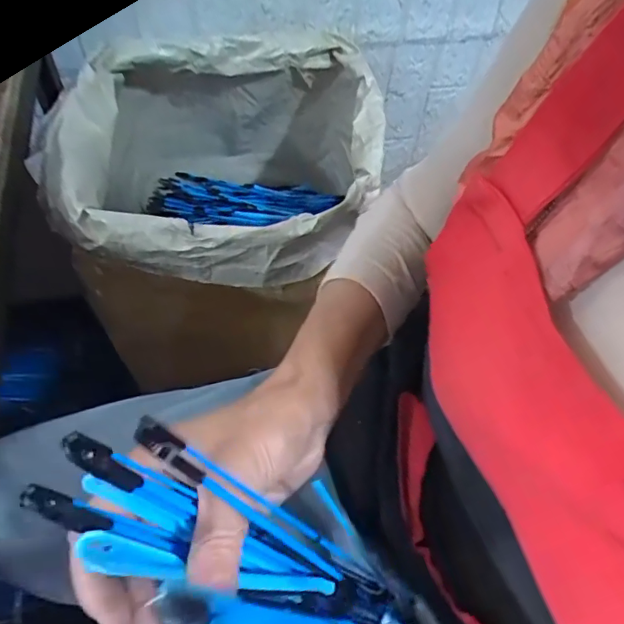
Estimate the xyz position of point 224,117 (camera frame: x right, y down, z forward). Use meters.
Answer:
(-0.119, -0.264, 0.694)

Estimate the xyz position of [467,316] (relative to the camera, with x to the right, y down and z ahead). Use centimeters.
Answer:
(7.0, 0.2, 23.2)

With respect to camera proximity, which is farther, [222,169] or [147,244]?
[222,169]

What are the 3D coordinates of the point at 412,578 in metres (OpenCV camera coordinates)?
(0.073, 0.193, 0.372)

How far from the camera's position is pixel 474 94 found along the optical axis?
2.796 ft

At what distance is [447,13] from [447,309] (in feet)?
2.254

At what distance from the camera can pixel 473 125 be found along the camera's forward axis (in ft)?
2.934

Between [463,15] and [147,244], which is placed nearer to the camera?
[147,244]

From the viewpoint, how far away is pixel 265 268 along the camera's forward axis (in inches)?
18.89

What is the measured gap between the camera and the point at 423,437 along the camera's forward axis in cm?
38.4

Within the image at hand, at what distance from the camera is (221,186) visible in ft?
2.531

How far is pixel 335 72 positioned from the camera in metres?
0.682

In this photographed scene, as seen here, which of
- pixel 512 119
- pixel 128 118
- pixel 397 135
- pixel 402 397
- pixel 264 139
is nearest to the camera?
pixel 512 119

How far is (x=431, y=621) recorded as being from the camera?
1.154 feet

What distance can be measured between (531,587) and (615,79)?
0.690 feet

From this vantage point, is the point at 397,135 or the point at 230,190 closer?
the point at 230,190

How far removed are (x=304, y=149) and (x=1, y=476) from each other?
62.8 cm

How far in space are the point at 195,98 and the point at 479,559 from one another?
0.596 m

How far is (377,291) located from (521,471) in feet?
0.584

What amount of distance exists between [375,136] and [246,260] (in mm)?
228

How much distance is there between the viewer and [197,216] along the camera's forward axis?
74.9 cm

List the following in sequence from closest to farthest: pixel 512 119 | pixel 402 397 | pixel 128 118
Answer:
1. pixel 512 119
2. pixel 402 397
3. pixel 128 118

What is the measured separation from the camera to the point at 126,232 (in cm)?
44.5
